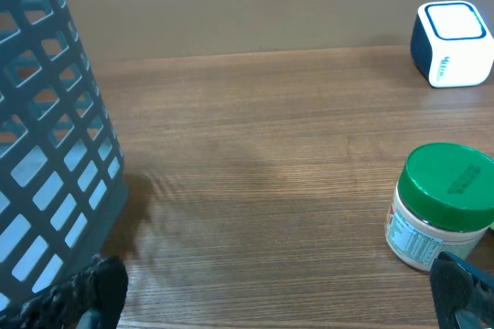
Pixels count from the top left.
(1) How far forward until the jaws are level with the basket at pixel (57, 190)?
Solution: Roughly 110 millimetres
(2) What's the lateral misalignment of the basket at pixel (57, 190) relative to the jaws?
Solution: Left: 160 millimetres
